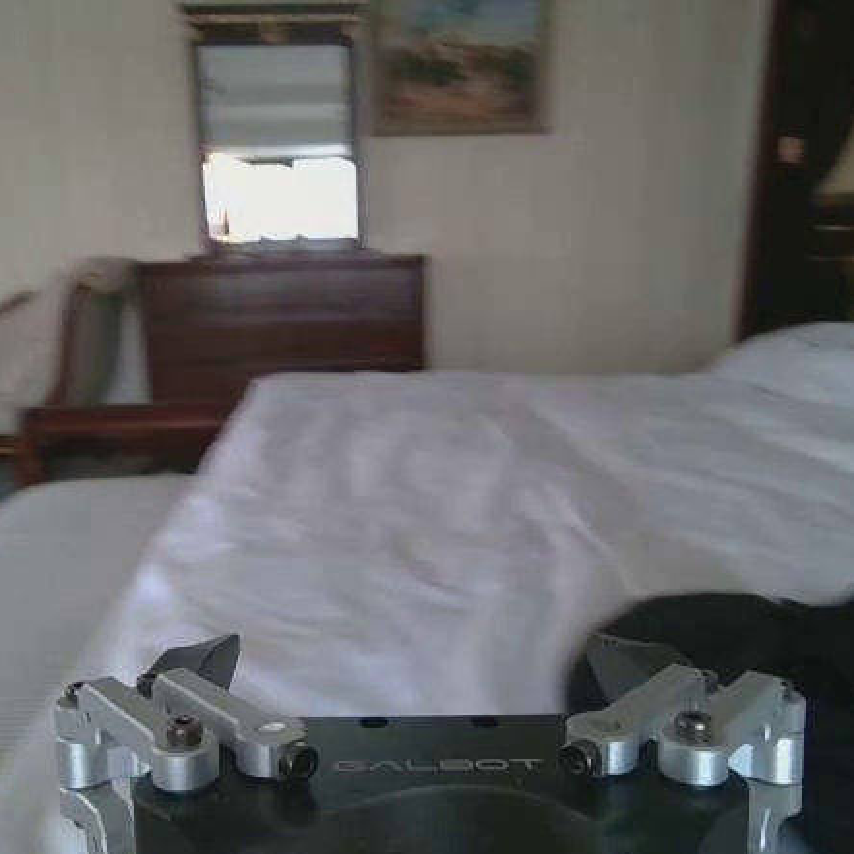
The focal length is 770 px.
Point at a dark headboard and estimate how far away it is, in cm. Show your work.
Position in the image: (229, 320)
Opposite edges: (146, 333), (422, 320)
Size in pixels = sqrt((422 - 146)**2 + (333 - 320)**2) = 276 px
Physical size ~ 107.9 cm
Depth = focal length * physical size / size in pixels = 770 * 107.9 / 276 = 301.0 cm
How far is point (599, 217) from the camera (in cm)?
341.4
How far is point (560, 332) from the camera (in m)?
3.540
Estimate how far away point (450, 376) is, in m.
1.549
